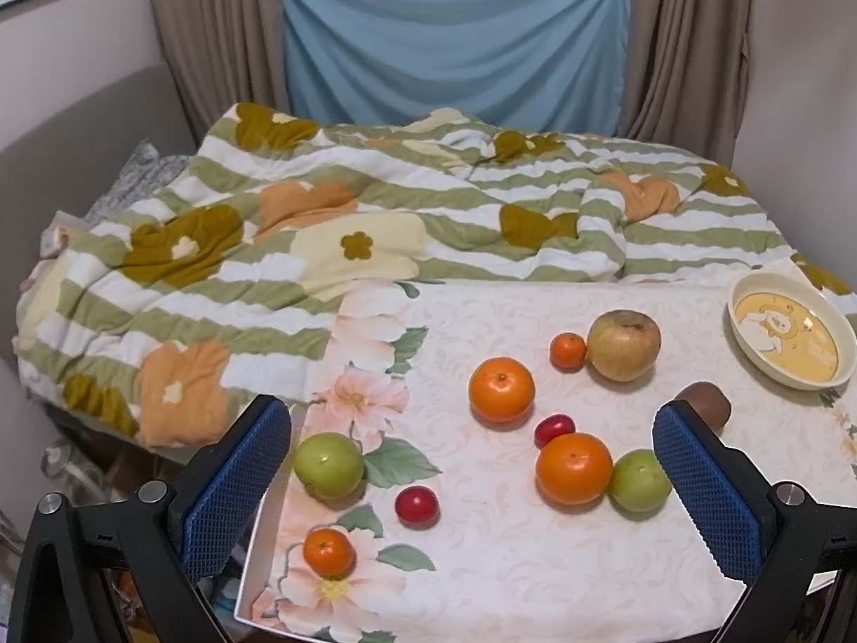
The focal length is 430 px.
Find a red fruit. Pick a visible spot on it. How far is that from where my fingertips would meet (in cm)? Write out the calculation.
Where the fingertips would meet: at (474, 389), depth: about 13.1 cm
Red fruit: at (556, 425), depth: about 34.3 cm
Forward = object depth - fingertip depth = 34.3 - 13.1 = 21.2 cm
Right of the fingertips: about 6.9 cm
Down from the fingertips: about 8.9 cm
Distance = sqrt(forward^2 + right^2 + down^2) = sqrt(21.2^2 + 6.9^2 + 8.9^2) = 24.0 cm
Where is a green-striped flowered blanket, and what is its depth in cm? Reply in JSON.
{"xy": [198, 301], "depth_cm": 75.4}
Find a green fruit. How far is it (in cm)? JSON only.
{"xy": [639, 482], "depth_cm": 28.2}
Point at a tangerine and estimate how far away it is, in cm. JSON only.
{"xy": [573, 466], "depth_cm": 29.1}
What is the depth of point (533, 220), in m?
0.909
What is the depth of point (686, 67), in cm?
133.1
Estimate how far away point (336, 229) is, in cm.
86.9
